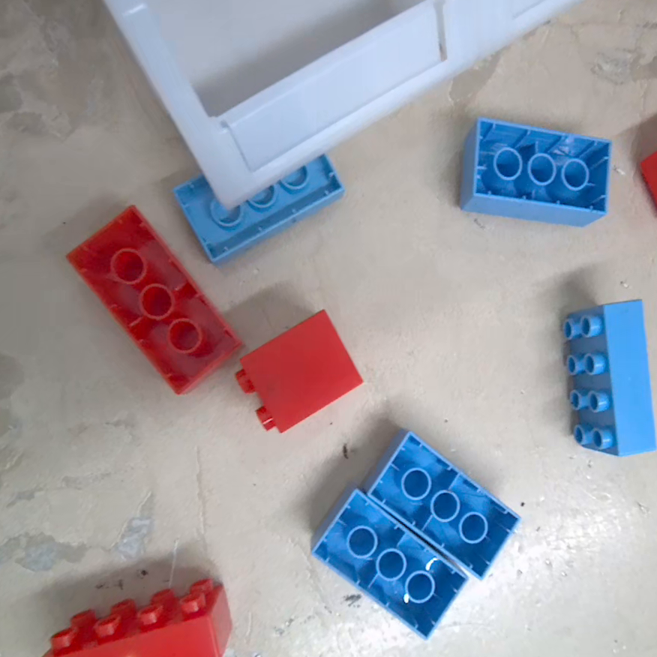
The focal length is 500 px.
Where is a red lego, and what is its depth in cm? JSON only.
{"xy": [127, 264], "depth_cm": 20.0}
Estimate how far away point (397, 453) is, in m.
0.213
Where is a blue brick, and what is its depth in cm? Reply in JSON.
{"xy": [232, 230], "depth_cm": 21.4}
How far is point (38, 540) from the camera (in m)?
0.213
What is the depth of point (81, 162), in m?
0.212
